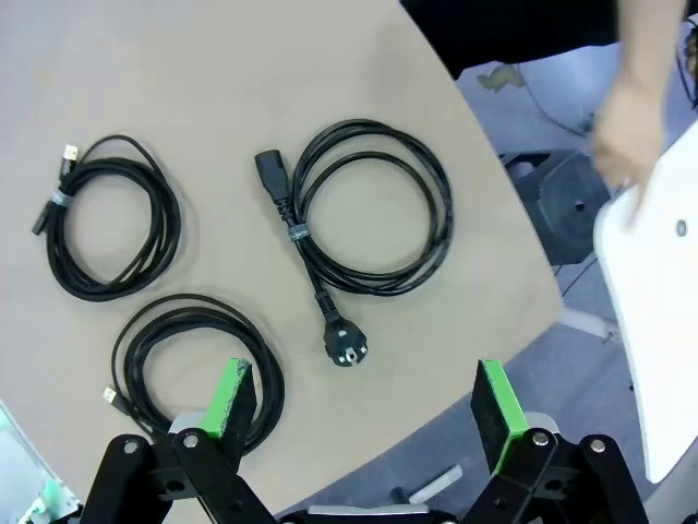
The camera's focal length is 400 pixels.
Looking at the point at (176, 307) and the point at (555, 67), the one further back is the point at (555, 67).
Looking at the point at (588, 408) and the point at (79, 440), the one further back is the point at (588, 408).
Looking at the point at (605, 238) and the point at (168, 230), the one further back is the point at (605, 238).
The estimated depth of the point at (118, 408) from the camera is 31.9 centimeters.
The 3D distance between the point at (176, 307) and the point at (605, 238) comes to 49.1 centimeters.
